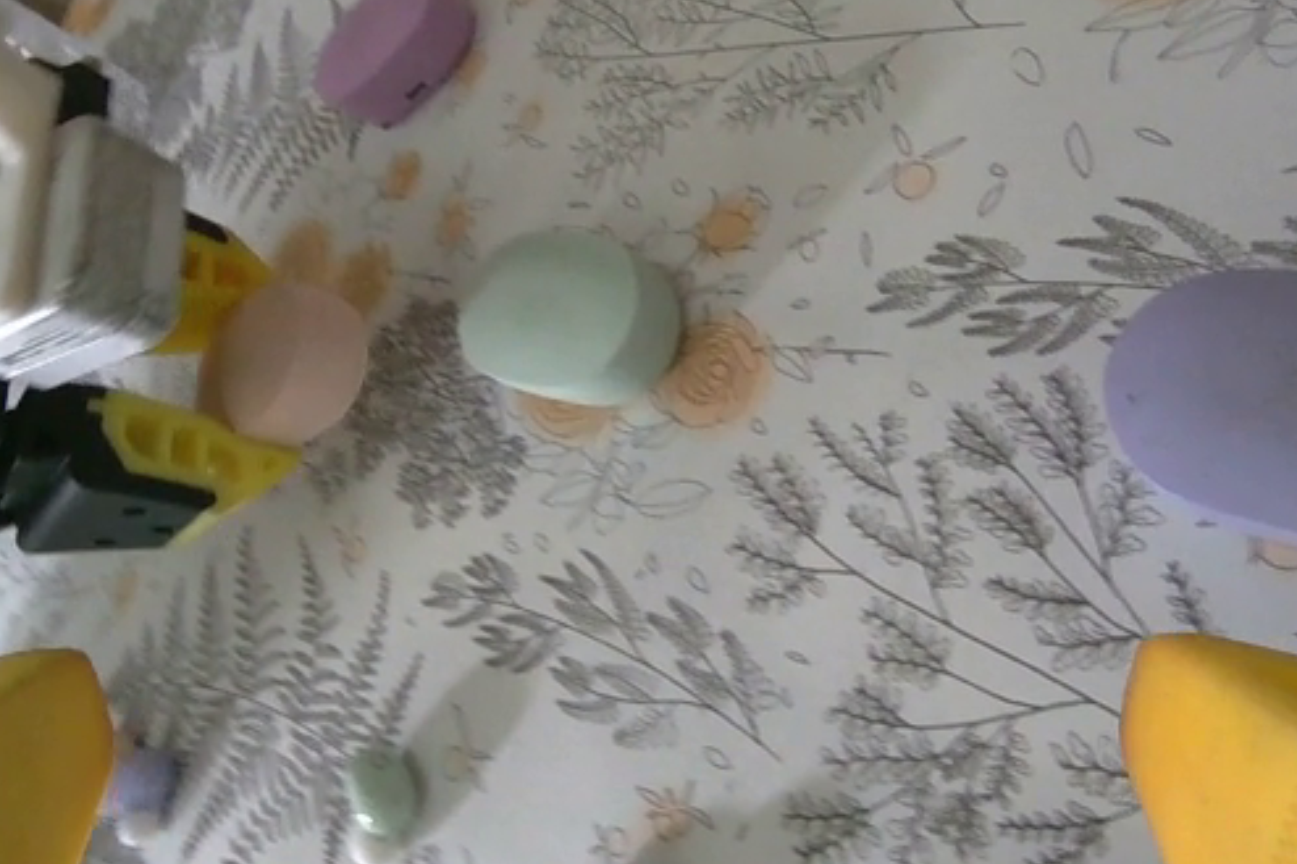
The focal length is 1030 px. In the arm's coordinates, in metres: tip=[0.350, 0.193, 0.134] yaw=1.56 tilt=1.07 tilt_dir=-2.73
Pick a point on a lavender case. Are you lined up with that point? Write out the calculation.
Lavender case: pixel (1293, 424)
Going straight down, the gripper lands at: (1023, 761)
Error right in the image ~ 0.056 m
Error up in the image ~ 0.041 m
Image right, in the arm's axes = (cos(yaw), sin(yaw)) = (cos(1.56), sin(1.56)) = (0.011, 1.000)
Image up, in the arm's axes = (-sin(yaw), cos(yaw)) = (-1.000, 0.011)
Move = error right * image right + error up * image up = 0.056 * (0.011, 1.000) + 0.041 * (-1.000, 0.011) = (-0.040, 0.056) m
Goal = tip + move = (0.350, 0.193) + (-0.040, 0.056) = (0.310, 0.249) m
Distance to move = sqrt((-0.040)**2 + 0.056**2) = 0.069 m
Lined up (within 0.02 m)? 0.069 >= 0.02, so no
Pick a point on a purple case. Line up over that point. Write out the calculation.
Purple case: pixel (395, 45)
Going straight down, the gripper lands at: (1023, 761)
Error right in the image ~ -0.148 m
Error up in the image ~ 0.222 m
Image right, in the arm's axes = (cos(yaw), sin(yaw)) = (cos(1.56), sin(1.56)) = (0.011, 1.000)
Image up, in the arm's axes = (-sin(yaw), cos(yaw)) = (-1.000, 0.011)
Move = error right * image right + error up * image up = -0.148 * (0.011, 1.000) + 0.222 * (-1.000, 0.011) = (-0.224, -0.146) m
Goal = tip + move = (0.350, 0.193) + (-0.224, -0.146) = (0.126, 0.047) m
Distance to move = sqrt((-0.224)**2 + (-0.146)**2) = 0.267 m
Already lined up (within 0.02 m)? 0.267 >= 0.02, so no
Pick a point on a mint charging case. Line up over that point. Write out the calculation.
Mint charging case: pixel (571, 321)
Going straight down, the gripper lands at: (1023, 761)
Error right in the image ~ -0.077 m
Error up in the image ~ 0.099 m
Image right, in the arm's axes = (cos(yaw), sin(yaw)) = (cos(1.56), sin(1.56)) = (0.011, 1.000)
Image up, in the arm's axes = (-sin(yaw), cos(yaw)) = (-1.000, 0.011)
Move = error right * image right + error up * image up = -0.077 * (0.011, 1.000) + 0.099 * (-1.000, 0.011) = (-0.100, -0.076) m
Goal = tip + move = (0.350, 0.193) + (-0.100, -0.076) = (0.250, 0.117) m
Distance to move = sqrt((-0.100)**2 + (-0.076)**2) = 0.126 m
Already lined up (within 0.02 m)? 0.126 >= 0.02, so no
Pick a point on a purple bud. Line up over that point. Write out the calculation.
Purple bud: pixel (145, 778)
Going straight down, the gripper lands at: (1023, 761)
Error right in the image ~ -0.264 m
Error up in the image ~ 0.008 m
Image right, in the arm's axes = (cos(yaw), sin(yaw)) = (cos(1.56), sin(1.56)) = (0.011, 1.000)
Image up, in the arm's axes = (-sin(yaw), cos(yaw)) = (-1.000, 0.011)
Move = error right * image right + error up * image up = -0.264 * (0.011, 1.000) + 0.008 * (-1.000, 0.011) = (-0.011, -0.264) m
Goal = tip + move = (0.350, 0.193) + (-0.011, -0.264) = (0.339, -0.071) m
Distance to move = sqrt((-0.011)**2 + (-0.264)**2) = 0.264 m
Already lined up (within 0.02 m)? 0.264 >= 0.02, so no
